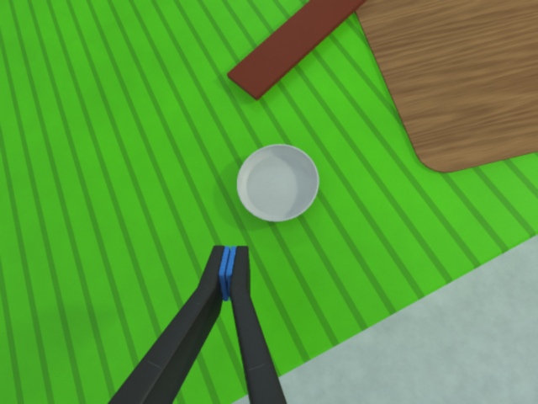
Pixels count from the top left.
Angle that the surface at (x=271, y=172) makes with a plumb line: 90°
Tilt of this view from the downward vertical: 19°
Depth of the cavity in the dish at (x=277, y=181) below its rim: 0.6 cm
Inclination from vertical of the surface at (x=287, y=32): 90°
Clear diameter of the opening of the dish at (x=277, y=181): 5.2 cm
